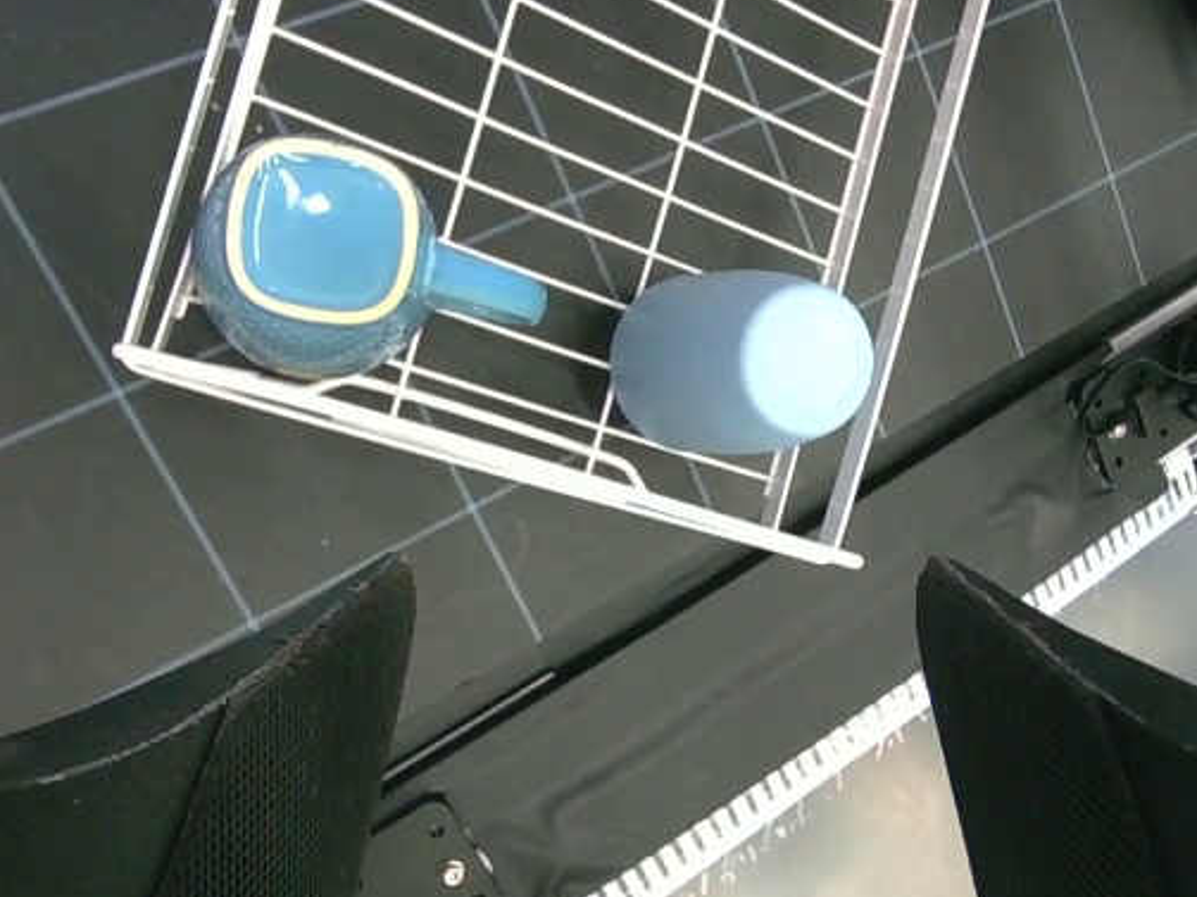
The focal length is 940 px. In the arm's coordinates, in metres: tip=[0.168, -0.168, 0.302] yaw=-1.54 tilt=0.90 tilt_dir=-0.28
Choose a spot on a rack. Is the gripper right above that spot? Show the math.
Rack: pixel (627, 86)
Going straight down, the gripper lands at: (433, 482)
Gap right in the image ≈ 0.090 m
Gap up in the image ≈ 0.185 m
Image right, in the arm's axes = (cos(yaw), sin(yaw)) = (cos(-1.54), sin(-1.54)) = (0.031, -1.000)
Image up, in the arm's axes = (-sin(yaw), cos(yaw)) = (1.000, 0.031)
Move = gap right × image right + gap up × image up = 0.090 × (0.031, -1.000) + 0.185 × (1.000, 0.031) = (0.188, -0.084) m
Goal = tip + move = (0.168, -0.168) + (0.188, -0.084) = (0.356, -0.252) m
Distance to move = √(0.188² + (-0.084)²) = 0.206 m
Lined up (within 0.02 m)? 0.206 ≥ 0.02, so no
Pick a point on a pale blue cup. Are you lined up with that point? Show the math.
Pale blue cup: pixel (734, 362)
Going straight down, the gripper lands at: (433, 482)
Gap right in the image ≈ 0.079 m
Gap up in the image ≈ 0.046 m
Image right, in the arm's axes = (cos(yaw), sin(yaw)) = (cos(-1.54), sin(-1.54)) = (0.031, -1.000)
Image up, in the arm's axes = (-sin(yaw), cos(yaw)) = (1.000, 0.031)
Move = gap right × image right + gap up × image up = 0.079 × (0.031, -1.000) + 0.046 × (1.000, 0.031) = (0.048, -0.078) m
Goal = tip + move = (0.168, -0.168) + (0.048, -0.078) = (0.216, -0.246) m
Distance to move = √(0.048² + (-0.078)²) = 0.092 m
Lined up (within 0.02 m)? 0.092 ≥ 0.02, so no
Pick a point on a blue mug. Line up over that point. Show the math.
Blue mug: pixel (320, 265)
Going straight down, the gripper lands at: (433, 482)
Gap right in the image ≈ -0.049 m
Gap up in the image ≈ 0.069 m
Image right, in the arm's axes = (cos(yaw), sin(yaw)) = (cos(-1.54), sin(-1.54)) = (0.031, -1.000)
Image up, in the arm's axes = (-sin(yaw), cos(yaw)) = (1.000, 0.031)
Move = gap right × image right + gap up × image up = -0.049 × (0.031, -1.000) + 0.069 × (1.000, 0.031) = (0.067, 0.051) m
Goal = tip + move = (0.168, -0.168) + (0.067, 0.051) = (0.235, -0.117) m
Distance to move = √(0.067² + 0.051²) = 0.084 m
Lined up before the move (within 0.02 m)? 0.084 ≥ 0.02, so no
